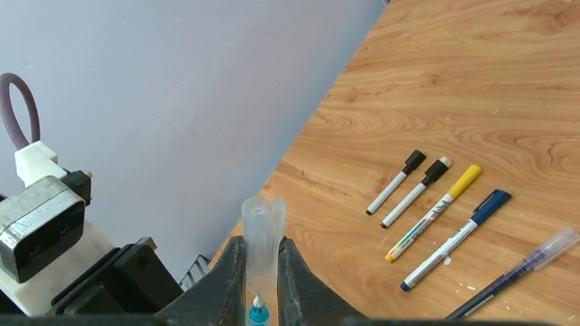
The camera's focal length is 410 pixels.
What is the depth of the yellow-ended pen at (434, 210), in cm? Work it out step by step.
True span ≈ 14.1 cm
Opposite edges: (386, 260), (478, 166)
Span in pixels = √((478 − 386)² + (260 − 166)²) = 132 px
Depth = focal length × true span ÷ span in pixels = 410 × 14.1 ÷ 132 = 43.8 cm
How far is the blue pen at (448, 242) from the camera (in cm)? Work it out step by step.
True span ≈ 13.8 cm
Opposite edges: (401, 286), (504, 192)
Span in pixels = √((504 − 401)² + (286 − 192)²) = 139 px
Depth = focal length × true span ÷ span in pixels = 410 × 13.8 ÷ 139 = 40.7 cm
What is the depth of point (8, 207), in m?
0.188
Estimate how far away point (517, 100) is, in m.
0.452
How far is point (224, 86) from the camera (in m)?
0.825
